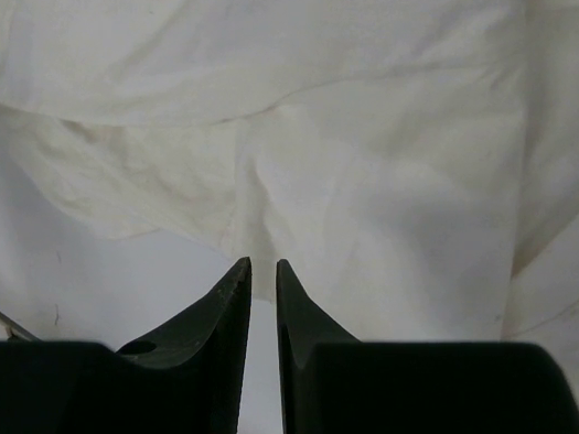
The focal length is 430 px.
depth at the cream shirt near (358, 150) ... 19.2 centimetres.
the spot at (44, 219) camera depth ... 42.8 centimetres.
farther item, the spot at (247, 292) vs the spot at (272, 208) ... The spot at (272, 208).
